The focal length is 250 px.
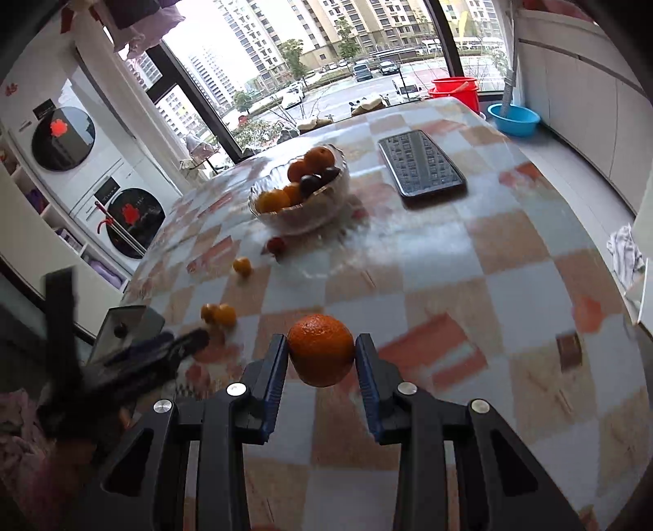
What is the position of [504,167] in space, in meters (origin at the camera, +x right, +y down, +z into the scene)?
(0.208, -0.127, 0.206)

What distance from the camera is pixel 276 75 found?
7.847 feet

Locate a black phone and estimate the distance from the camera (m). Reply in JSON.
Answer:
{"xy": [420, 167], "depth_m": 0.251}

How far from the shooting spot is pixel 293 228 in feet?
0.858

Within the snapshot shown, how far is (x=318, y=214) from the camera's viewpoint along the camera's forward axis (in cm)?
24.8

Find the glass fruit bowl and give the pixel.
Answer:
(323, 204)

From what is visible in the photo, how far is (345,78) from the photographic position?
256.9cm

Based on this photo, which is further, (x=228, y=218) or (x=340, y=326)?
(x=228, y=218)

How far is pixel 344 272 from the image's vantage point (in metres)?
0.221

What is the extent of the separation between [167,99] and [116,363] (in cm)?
210.6

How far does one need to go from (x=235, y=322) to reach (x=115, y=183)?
1.630m

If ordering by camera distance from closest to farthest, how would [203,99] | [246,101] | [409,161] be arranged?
[409,161], [203,99], [246,101]

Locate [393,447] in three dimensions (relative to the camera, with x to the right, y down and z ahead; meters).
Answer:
(0.045, 0.101, 0.123)

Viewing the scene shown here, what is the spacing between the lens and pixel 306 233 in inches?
10.84

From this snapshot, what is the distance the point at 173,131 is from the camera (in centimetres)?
135.7

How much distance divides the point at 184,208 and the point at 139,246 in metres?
0.867

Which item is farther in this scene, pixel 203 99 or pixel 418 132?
pixel 203 99

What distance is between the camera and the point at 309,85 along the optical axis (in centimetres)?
259.3

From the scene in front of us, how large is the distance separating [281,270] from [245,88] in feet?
10.715
